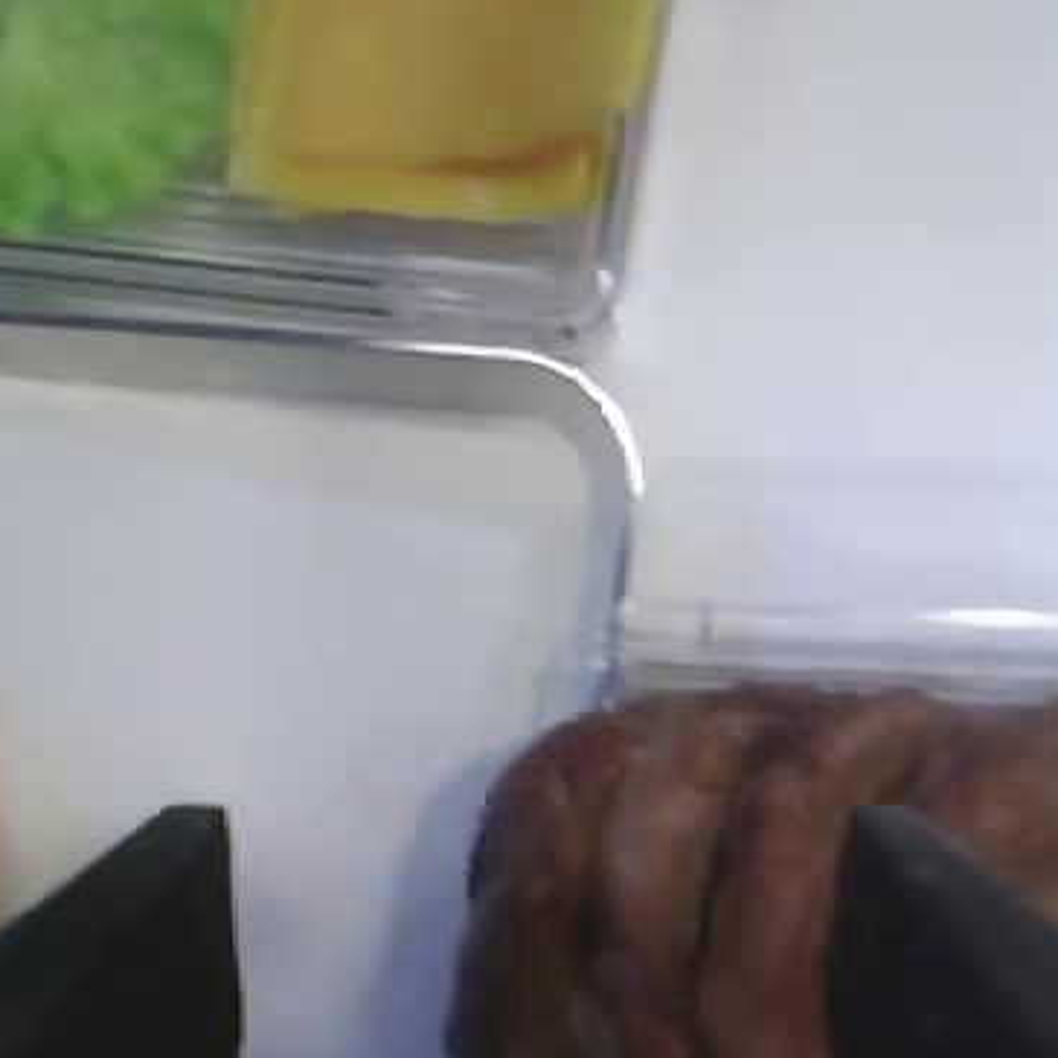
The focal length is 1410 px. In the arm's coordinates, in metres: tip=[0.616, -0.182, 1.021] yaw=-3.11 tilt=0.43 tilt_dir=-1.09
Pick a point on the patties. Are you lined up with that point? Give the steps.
Patties: at (765, 899)
Going straight down, the gripper lands at: (665, 777)
Offset right in the picture ≈ 0.016 m
Offset up in the picture ≈ -0.020 m
Picture right, in the arm's axes = (cos(yaw), sin(yaw)) = (cos(-3.11), sin(-3.11)) = (-1.000, -0.032)
Picture up, in the arm's axes = (-sin(yaw), cos(yaw)) = (0.032, -1.000)
Move = offset right · picture right + offset up · picture up = 0.016 · (-1.000, -0.032) + (-0.020) · (0.032, -1.000) = (-0.017, 0.019) m
New position = tip + move = (0.616, -0.182) + (-0.017, 0.019) = (0.599, -0.163) m
Distance to move = √((-0.017)² + 0.019²) = 0.025 m
Lined up (within 0.02 m)? 0.025 ≥ 0.02, so no
